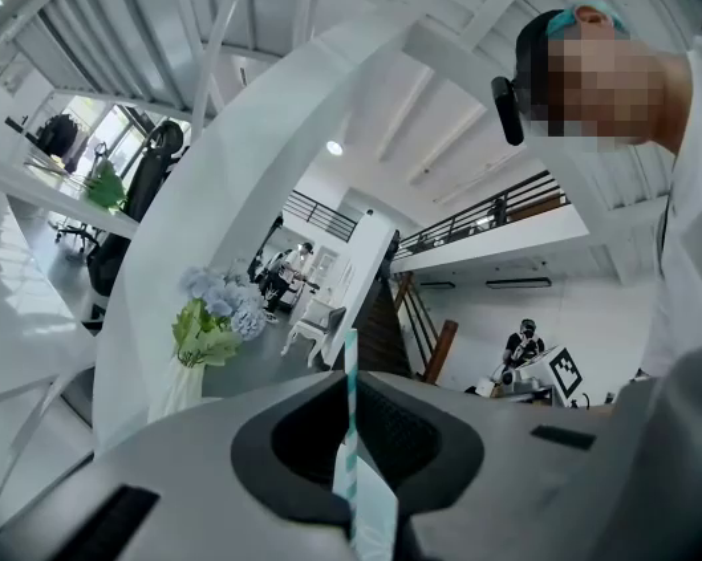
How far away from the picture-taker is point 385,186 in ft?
18.625

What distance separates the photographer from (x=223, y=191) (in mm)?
355

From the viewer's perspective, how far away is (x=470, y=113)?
313.5 cm

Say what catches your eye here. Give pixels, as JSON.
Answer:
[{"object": "straw", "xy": [349, 358]}]

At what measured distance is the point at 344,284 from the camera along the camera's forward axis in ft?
10.562

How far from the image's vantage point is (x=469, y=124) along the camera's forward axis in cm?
327.9

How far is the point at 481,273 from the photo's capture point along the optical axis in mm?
3441

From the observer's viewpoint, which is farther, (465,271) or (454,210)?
(454,210)

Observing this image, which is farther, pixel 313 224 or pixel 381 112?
pixel 313 224

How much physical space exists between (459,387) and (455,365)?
0.433 metres

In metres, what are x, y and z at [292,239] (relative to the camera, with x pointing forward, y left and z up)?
(5.418, 1.634, 1.148)

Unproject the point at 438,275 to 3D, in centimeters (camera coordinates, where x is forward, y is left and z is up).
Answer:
(437.0, -200.3, 11.5)

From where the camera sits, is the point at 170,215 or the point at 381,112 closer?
the point at 170,215

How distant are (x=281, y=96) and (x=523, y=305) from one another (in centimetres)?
385.0

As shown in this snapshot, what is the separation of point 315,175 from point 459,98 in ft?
13.960

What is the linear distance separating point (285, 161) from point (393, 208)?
19.343ft

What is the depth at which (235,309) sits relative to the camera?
23.0 cm

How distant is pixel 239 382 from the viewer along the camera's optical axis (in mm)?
1399
